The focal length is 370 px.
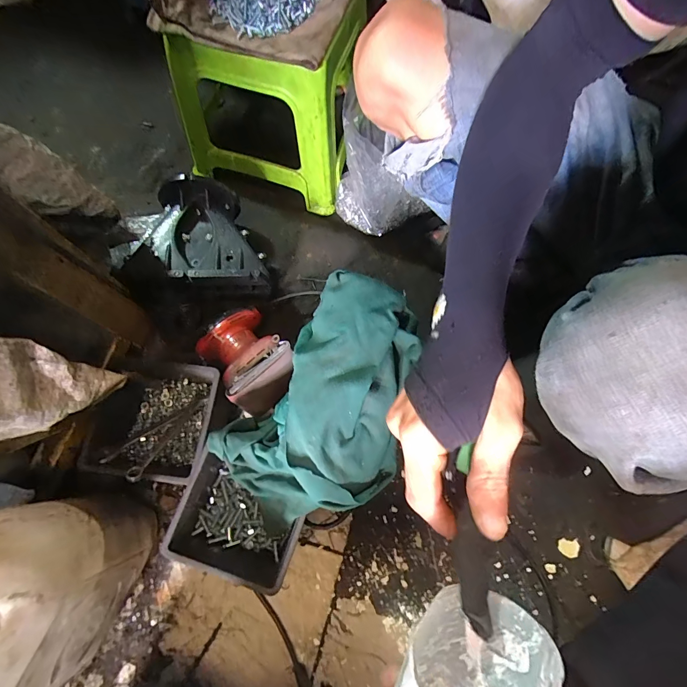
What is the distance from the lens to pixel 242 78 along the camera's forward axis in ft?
1.65

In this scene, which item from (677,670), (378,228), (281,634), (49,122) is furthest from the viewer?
(49,122)

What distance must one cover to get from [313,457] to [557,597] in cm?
40.4

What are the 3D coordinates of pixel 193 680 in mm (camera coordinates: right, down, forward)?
(-181, 406, 454)

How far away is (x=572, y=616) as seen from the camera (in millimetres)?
475

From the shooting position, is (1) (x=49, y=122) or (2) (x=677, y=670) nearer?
(2) (x=677, y=670)

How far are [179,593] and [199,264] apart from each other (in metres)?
0.44

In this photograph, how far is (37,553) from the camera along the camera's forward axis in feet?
0.94

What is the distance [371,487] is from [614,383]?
25.9 cm

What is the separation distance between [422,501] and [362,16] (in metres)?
0.72

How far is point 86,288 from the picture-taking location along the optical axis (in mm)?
417

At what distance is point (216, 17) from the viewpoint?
48.2 cm

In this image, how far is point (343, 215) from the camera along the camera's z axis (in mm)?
682

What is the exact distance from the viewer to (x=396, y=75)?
12.81 inches

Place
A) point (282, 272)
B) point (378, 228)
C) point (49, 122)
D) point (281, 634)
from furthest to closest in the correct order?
point (49, 122) > point (378, 228) > point (282, 272) > point (281, 634)

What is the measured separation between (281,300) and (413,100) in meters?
0.32

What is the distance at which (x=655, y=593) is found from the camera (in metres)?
0.25

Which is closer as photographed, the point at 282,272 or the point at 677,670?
the point at 677,670

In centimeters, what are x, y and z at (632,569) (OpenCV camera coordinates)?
(38.3, 30.0, 48.7)

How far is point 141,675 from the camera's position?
0.46 metres

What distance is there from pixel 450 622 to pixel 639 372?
0.18 metres

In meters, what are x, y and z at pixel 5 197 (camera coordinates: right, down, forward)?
(-0.279, -0.122, 0.304)

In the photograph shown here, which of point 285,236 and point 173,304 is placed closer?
point 173,304
